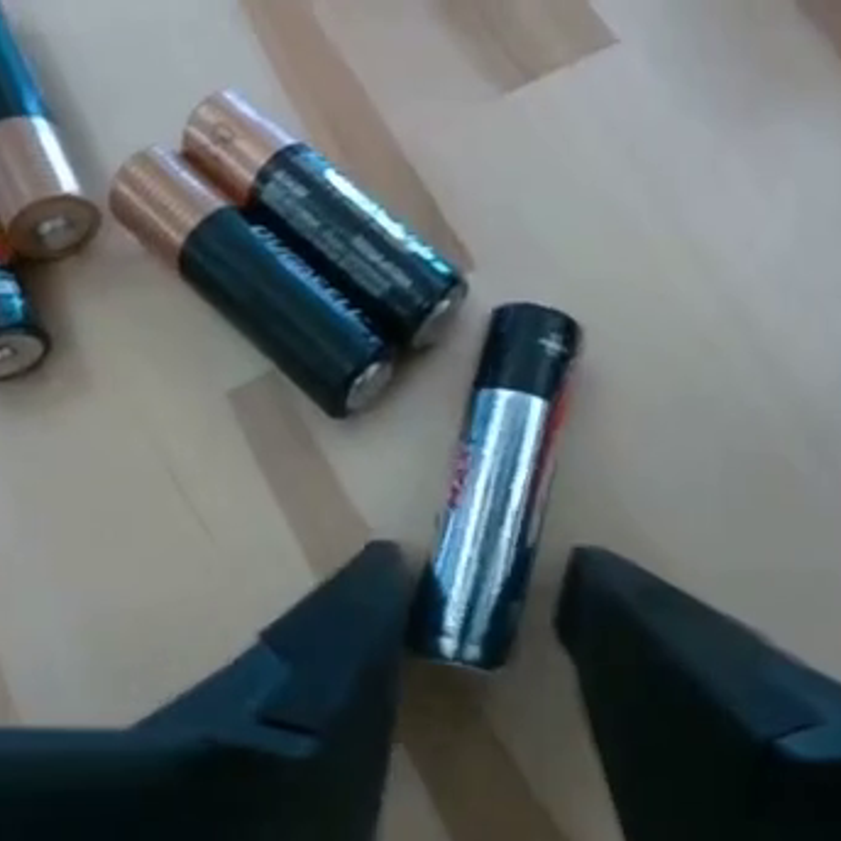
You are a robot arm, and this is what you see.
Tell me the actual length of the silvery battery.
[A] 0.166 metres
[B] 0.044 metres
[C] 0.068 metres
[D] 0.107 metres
B
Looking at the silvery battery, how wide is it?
0.011 metres
